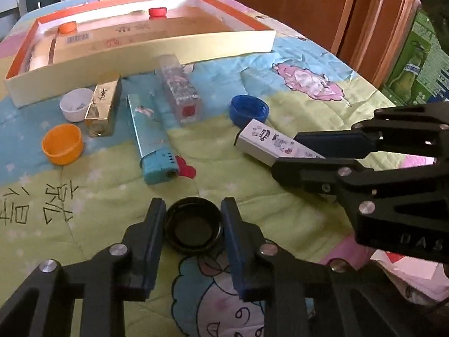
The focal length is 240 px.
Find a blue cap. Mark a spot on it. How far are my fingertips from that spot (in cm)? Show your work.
Where the fingertips would meet: pixel (194, 205), depth ~ 13.1 cm
Blue cap: pixel (246, 108), depth ~ 18.0 cm
Ahead = object depth - fingertip depth = 18.0 - 13.1 = 4.9 cm
Right of the fingertips ~ 4.1 cm
Down from the fingertips ~ -6.2 cm
Straight-line distance = sqrt(ahead**2 + right**2 + down**2) = sqrt(4.9**2 + 4.1**2 + (-6.2)**2) = 8.9 cm
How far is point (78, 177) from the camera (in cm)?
13.6
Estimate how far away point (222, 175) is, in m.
0.146
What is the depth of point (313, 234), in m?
0.118
